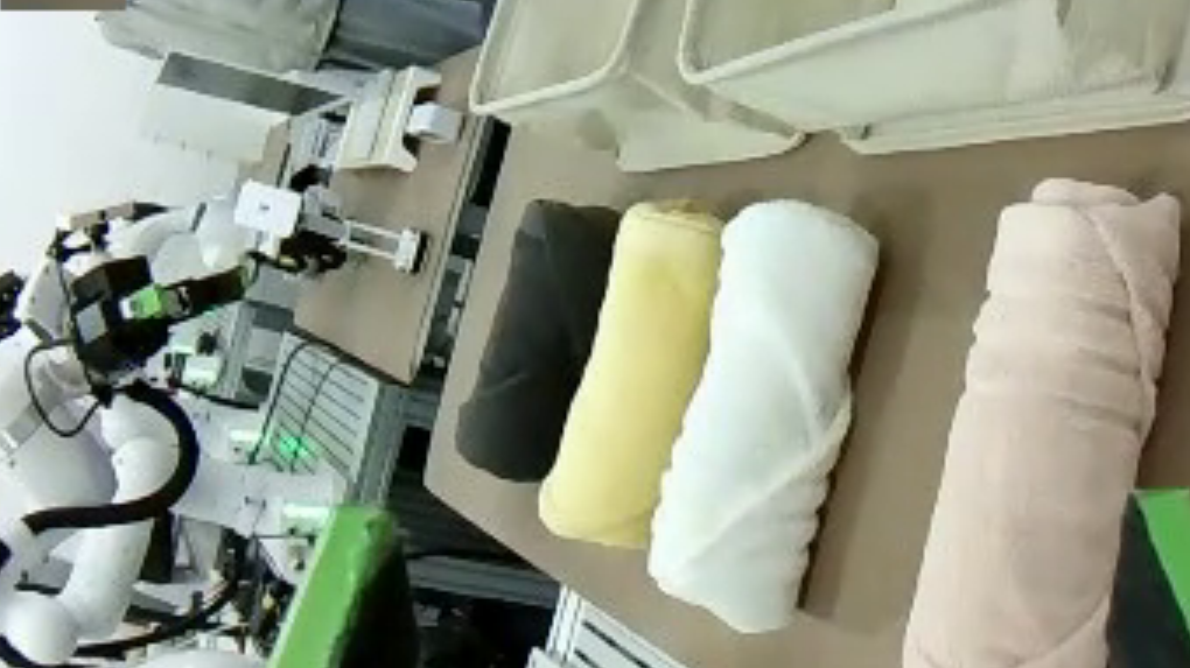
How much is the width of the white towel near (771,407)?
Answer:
I'd estimate 0.078 meters.
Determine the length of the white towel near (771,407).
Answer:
It measures roughly 0.207 meters.
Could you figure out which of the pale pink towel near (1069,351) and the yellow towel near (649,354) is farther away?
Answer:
Farther: the yellow towel
